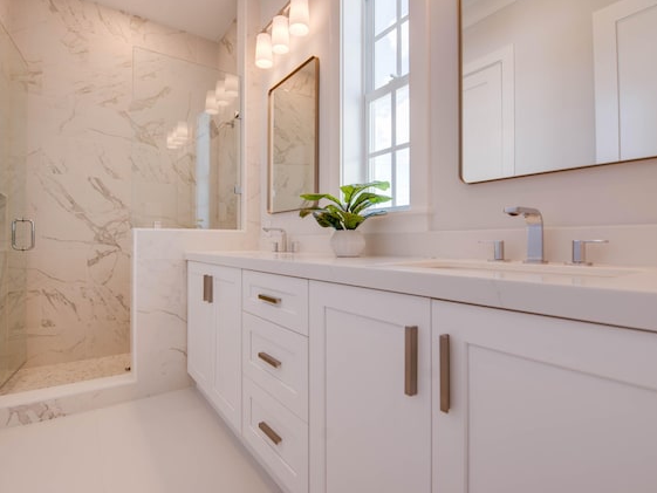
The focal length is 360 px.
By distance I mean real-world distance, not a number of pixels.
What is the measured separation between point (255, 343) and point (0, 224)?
176cm

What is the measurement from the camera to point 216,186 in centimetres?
247

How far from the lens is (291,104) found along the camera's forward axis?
86.4 inches

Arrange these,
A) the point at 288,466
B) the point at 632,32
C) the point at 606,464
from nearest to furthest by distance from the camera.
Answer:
the point at 606,464 → the point at 632,32 → the point at 288,466

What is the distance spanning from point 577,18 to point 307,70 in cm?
136

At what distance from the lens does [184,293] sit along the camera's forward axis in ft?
7.12

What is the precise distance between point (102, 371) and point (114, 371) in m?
0.09

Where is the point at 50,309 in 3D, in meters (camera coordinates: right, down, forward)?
(-2.07, 0.47, 2.62)

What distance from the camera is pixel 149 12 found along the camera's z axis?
293cm

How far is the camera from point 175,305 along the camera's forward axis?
2142 millimetres

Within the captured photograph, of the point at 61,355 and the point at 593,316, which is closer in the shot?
the point at 593,316

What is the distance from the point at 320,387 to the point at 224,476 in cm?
72

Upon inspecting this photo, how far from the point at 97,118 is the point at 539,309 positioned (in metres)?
3.31

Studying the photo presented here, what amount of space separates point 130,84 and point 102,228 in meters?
1.23

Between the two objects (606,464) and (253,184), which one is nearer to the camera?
(606,464)

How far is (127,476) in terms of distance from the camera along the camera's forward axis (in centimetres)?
135

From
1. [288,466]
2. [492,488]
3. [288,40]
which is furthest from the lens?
[288,40]

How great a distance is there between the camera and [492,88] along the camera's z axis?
1177mm

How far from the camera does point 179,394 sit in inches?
82.5

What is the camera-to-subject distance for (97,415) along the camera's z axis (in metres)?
1.84

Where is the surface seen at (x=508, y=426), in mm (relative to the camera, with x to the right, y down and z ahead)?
(290, 290, 586)

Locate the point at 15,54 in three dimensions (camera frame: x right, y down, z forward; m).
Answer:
(-2.00, -1.23, 2.24)

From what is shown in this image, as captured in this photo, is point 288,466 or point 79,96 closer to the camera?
point 288,466
